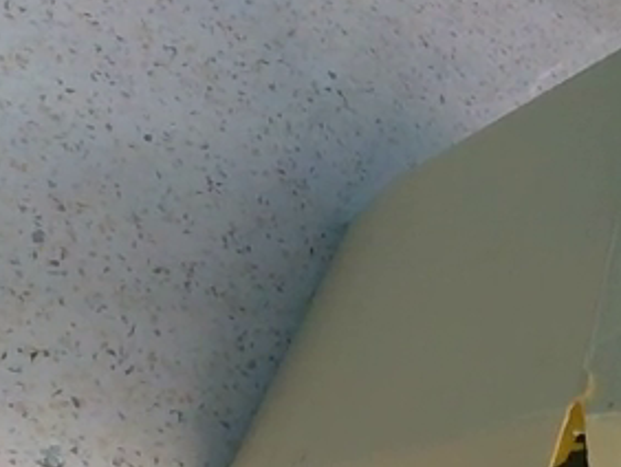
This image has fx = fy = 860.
(1) Tell me by how much the point at (331,31) is farther from the camera than the paper box at (516,357). Give it in centimetres. Answer in JSON.
Solution: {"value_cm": 21.4}
(2) What's the camera-distance offset of the point at (529,117) beyond the point at (492,432)? Give it in centimetres. Answer in JSON.
Solution: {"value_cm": 9.7}
(3) How far away does the point at (7,463) sit from the point where this was shot? Give it in centimetres. Answer in JSON.
Solution: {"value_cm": 23.2}
(4) i need the depth for the point at (331,450)
Give it in centimetres. Answer in JSON.
Solution: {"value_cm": 22.2}
(5) What is the distance between the camera and the point at (500,362)? Give it in centimetres. Answer in JSON.
Solution: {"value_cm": 19.4}
